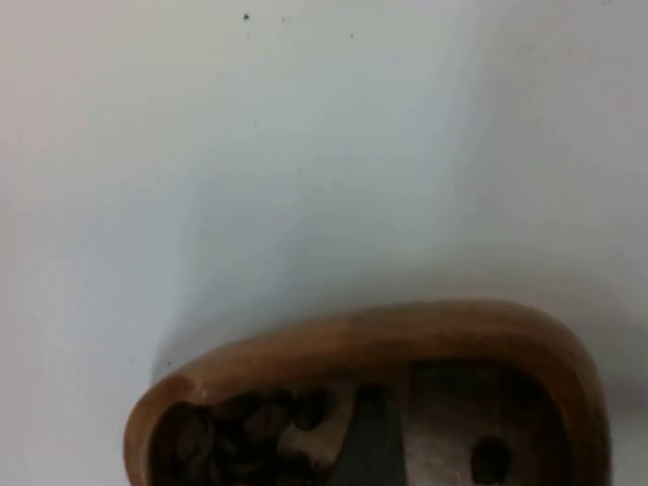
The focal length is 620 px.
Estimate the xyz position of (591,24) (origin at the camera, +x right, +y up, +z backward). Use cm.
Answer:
(5.5, 4.8, -12.7)

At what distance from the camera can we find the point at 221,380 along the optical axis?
0.413 ft

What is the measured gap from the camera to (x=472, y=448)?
0.13 metres

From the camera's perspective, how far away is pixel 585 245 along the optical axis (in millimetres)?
130

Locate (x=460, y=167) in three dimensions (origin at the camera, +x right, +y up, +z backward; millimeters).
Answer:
(29, 20, -133)

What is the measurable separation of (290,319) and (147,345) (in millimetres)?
34

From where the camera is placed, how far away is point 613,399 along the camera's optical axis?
131mm

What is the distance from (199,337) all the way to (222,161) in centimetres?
4.1

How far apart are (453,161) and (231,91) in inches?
2.02

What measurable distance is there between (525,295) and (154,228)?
0.275 feet

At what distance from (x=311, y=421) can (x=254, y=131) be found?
65 millimetres

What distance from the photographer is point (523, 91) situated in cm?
13.0

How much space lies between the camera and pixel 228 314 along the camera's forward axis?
14.1 centimetres

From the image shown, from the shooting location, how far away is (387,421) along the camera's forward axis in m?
0.10

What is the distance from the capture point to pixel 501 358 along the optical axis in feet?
0.37

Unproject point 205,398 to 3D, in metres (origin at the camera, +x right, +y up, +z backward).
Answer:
(-0.024, -0.028, -0.127)

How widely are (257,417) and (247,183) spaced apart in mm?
52

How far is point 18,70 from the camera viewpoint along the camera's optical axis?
14.4 cm
